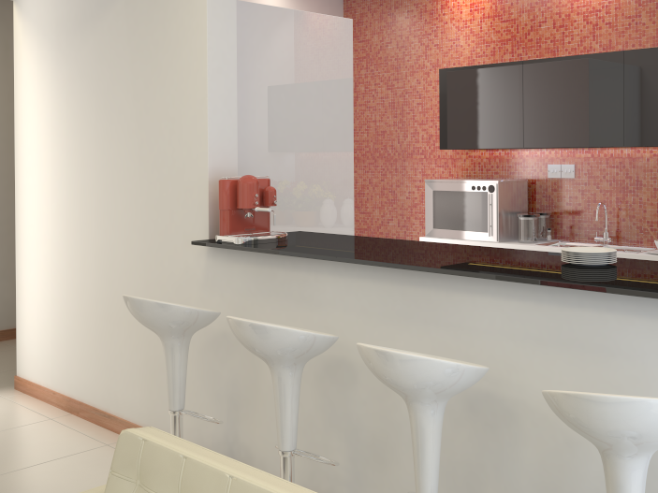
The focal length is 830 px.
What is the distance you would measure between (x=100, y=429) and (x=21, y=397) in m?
1.05

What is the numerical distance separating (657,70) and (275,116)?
256 cm

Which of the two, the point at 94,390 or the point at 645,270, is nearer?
the point at 645,270

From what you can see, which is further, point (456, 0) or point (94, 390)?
point (456, 0)

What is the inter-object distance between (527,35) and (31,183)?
3.87 meters

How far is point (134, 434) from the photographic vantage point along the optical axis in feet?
7.29

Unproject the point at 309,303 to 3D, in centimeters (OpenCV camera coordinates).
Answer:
(-9, 26, 382)

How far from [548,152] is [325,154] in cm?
214

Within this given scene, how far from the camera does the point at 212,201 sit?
4.34 metres

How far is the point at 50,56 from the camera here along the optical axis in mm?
5508

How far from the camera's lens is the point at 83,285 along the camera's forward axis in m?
5.35

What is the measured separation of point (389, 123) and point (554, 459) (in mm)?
4952

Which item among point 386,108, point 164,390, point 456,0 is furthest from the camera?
point 386,108

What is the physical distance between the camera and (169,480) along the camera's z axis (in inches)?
81.8

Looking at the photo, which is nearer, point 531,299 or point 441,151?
point 531,299

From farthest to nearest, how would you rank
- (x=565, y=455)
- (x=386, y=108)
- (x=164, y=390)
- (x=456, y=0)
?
(x=386, y=108)
(x=456, y=0)
(x=164, y=390)
(x=565, y=455)

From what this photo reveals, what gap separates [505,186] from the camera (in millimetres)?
6238

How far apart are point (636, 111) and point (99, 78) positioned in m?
3.49

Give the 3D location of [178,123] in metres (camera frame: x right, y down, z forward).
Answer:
(-0.81, -0.67, 4.48)

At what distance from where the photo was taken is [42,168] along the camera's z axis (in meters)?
5.68

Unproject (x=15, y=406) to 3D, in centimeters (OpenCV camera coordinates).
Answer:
(-206, 104, 574)

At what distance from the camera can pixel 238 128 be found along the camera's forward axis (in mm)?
4637

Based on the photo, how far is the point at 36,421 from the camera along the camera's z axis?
541 cm
